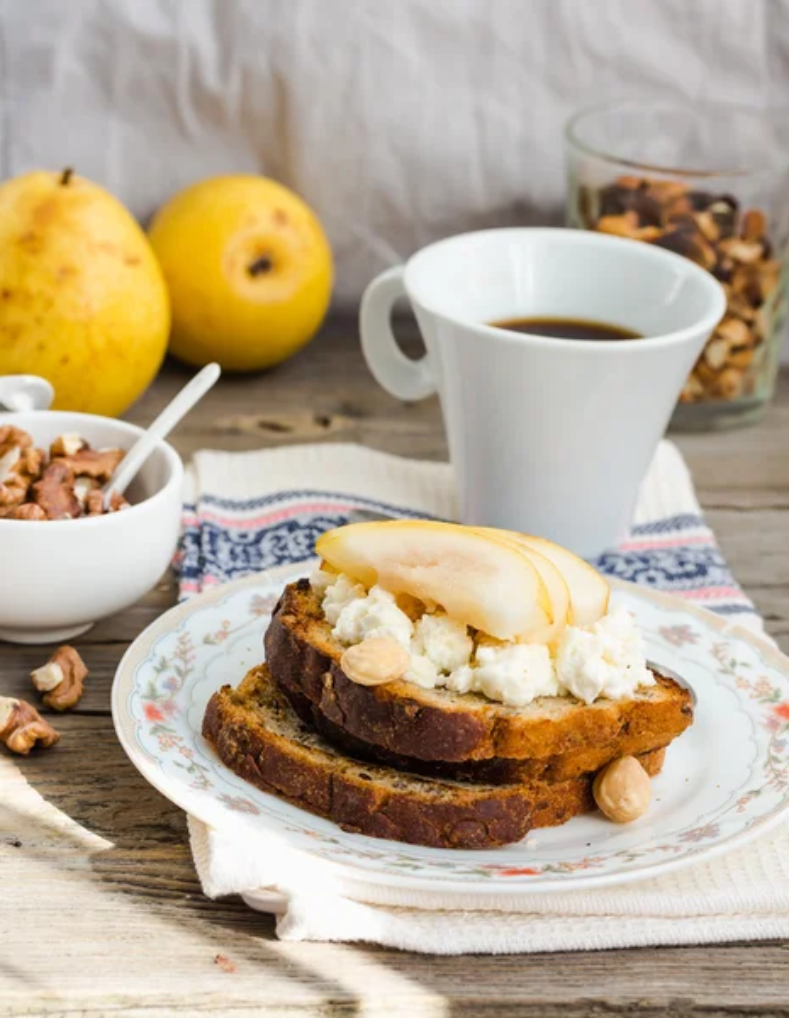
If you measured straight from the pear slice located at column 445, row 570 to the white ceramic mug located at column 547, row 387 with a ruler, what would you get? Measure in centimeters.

Around 13.8 cm, point to point.

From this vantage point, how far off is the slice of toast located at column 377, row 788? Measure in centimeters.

Close to 55.9 cm.

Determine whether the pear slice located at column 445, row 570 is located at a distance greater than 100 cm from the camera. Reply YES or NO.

NO.

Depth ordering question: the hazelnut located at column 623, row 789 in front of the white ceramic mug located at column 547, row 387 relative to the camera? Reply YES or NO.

YES.

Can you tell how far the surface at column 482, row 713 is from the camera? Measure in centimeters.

Somewhere near 56.1 cm.

